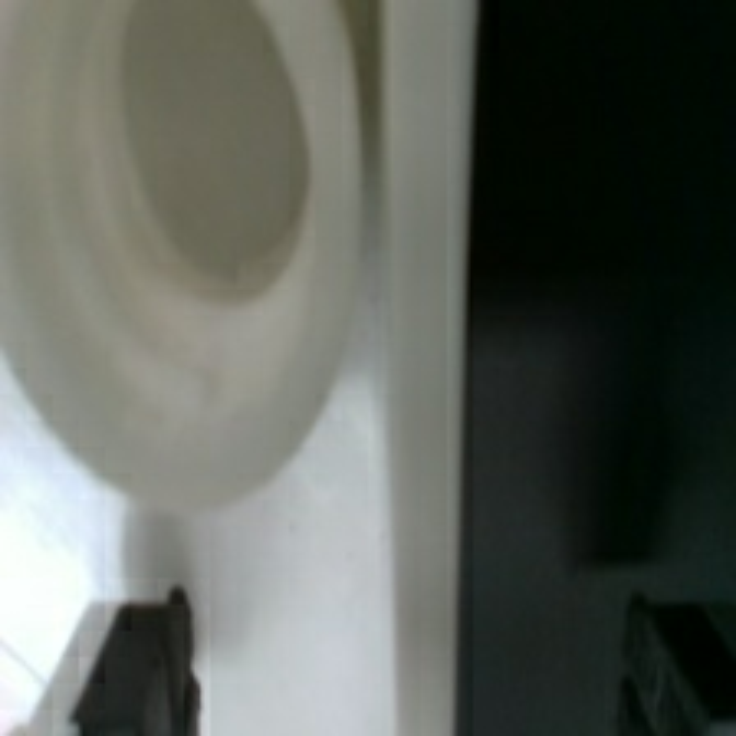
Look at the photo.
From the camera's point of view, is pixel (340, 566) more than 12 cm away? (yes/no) no
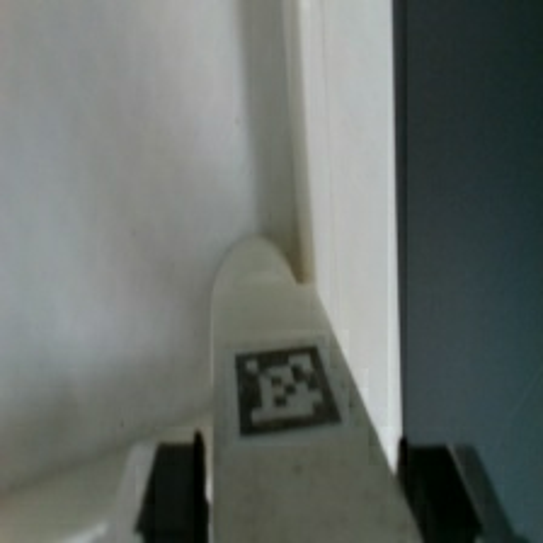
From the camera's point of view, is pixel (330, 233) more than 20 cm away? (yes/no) no
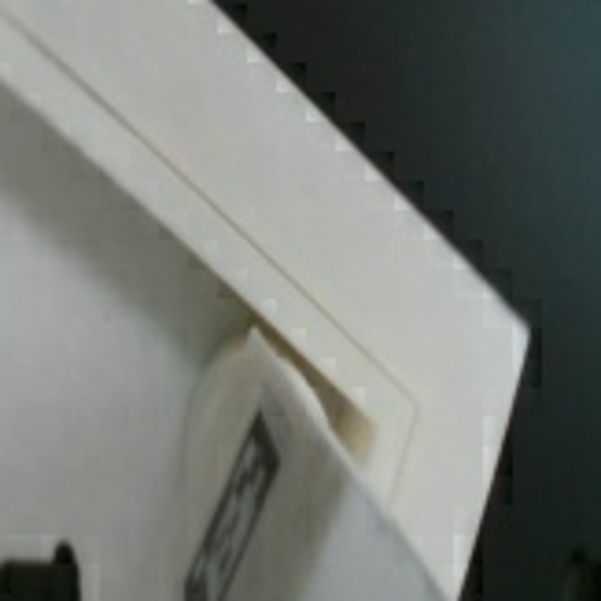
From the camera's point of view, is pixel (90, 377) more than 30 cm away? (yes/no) no
